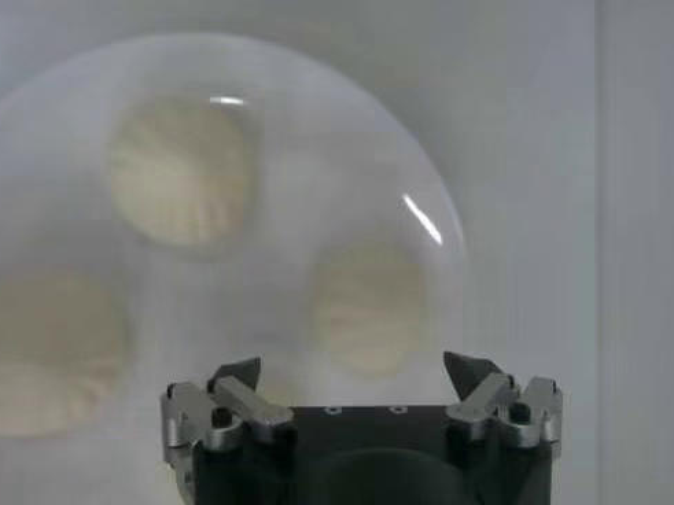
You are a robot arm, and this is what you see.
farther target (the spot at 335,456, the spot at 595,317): The spot at 595,317
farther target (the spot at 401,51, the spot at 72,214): The spot at 401,51
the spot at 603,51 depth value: 39.4 cm
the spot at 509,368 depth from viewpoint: 34.3 cm
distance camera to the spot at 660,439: 38.8 cm
